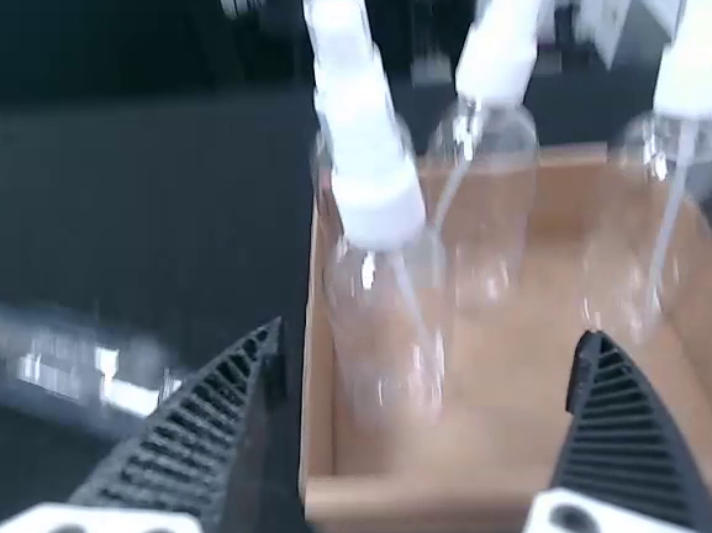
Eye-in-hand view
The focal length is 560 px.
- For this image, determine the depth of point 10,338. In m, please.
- 0.239 meters.
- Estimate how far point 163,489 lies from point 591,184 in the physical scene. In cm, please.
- 23.0 centimeters.
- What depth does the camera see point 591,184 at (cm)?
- 25.6 centimeters.
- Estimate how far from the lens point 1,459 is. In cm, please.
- 24.1 centimeters.
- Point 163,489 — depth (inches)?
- 3.4 inches.
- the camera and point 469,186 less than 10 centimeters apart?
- No.
